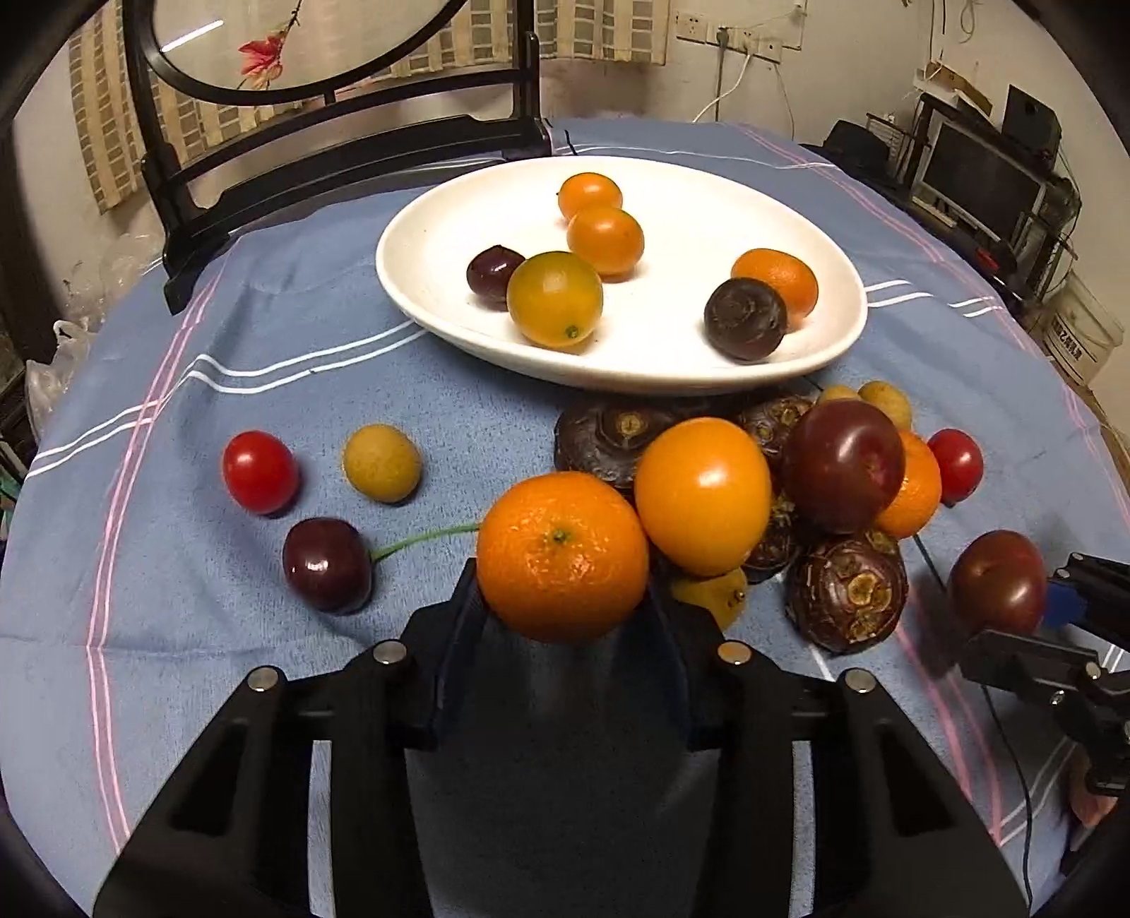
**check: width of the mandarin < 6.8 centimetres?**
yes

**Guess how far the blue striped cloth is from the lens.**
16.1 centimetres

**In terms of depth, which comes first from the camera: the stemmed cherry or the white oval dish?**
the stemmed cherry

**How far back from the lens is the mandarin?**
9.4 centimetres

